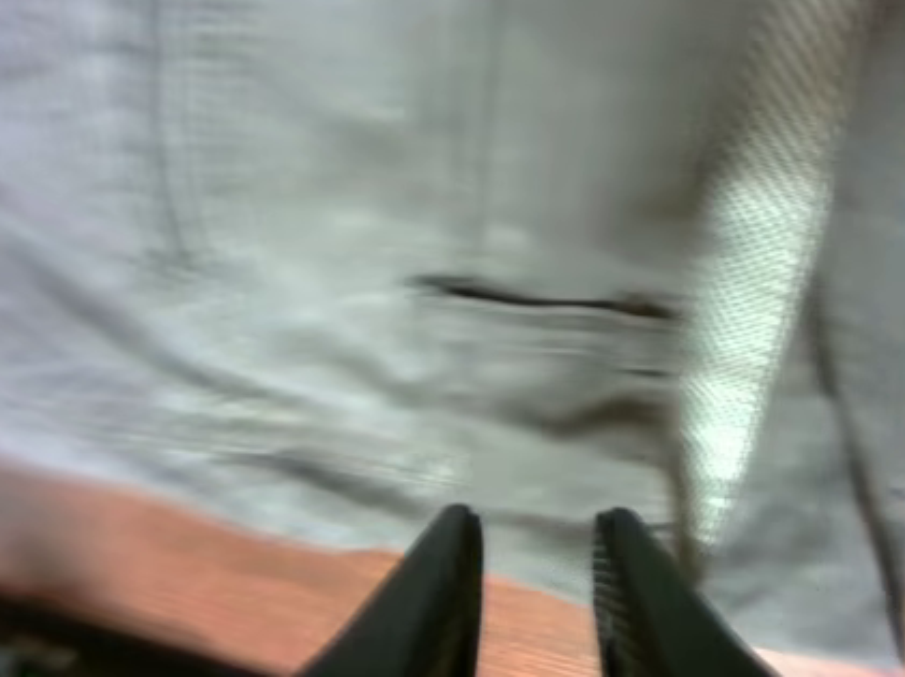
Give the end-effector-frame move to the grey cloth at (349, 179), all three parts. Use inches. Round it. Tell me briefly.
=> Go 2 in left, 1 in up and 4 in forward.
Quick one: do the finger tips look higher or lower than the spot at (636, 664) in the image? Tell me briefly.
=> In the image, the finger tips appear higher than the spot at (636, 664).
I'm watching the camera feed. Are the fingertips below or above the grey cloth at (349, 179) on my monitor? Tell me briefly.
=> The fingertips appear below the grey cloth at (349, 179) in the 2D image.
